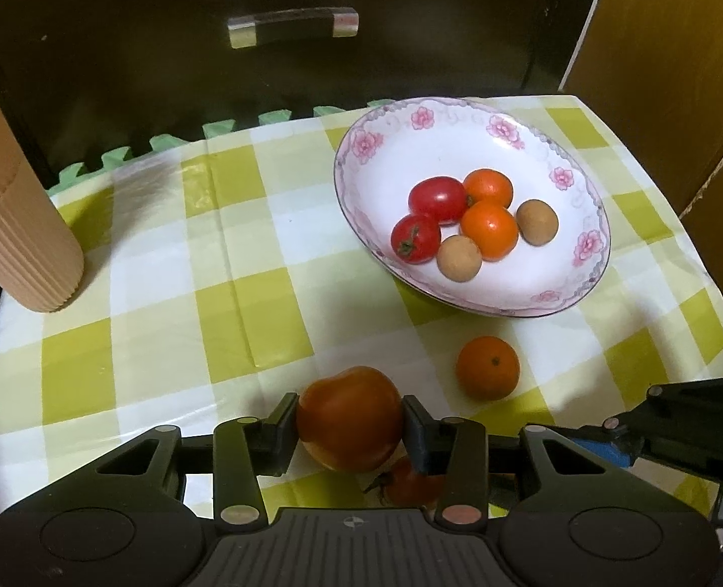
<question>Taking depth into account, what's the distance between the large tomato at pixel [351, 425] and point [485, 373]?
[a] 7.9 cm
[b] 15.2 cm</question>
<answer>[a] 7.9 cm</answer>
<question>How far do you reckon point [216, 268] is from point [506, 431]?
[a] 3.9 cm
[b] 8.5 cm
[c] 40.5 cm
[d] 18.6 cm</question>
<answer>[d] 18.6 cm</answer>
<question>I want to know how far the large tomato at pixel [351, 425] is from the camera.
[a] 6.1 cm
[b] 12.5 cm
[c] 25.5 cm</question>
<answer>[b] 12.5 cm</answer>
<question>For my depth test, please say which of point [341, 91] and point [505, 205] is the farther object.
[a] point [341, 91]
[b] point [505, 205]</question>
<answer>[a] point [341, 91]</answer>
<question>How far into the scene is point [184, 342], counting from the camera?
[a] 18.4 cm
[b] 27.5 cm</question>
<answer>[a] 18.4 cm</answer>
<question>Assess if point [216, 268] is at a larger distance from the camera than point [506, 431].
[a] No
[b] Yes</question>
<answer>[b] Yes</answer>
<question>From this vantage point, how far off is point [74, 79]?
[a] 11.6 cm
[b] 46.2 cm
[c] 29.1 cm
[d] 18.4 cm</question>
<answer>[d] 18.4 cm</answer>
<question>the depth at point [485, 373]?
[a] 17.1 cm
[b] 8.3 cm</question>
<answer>[a] 17.1 cm</answer>
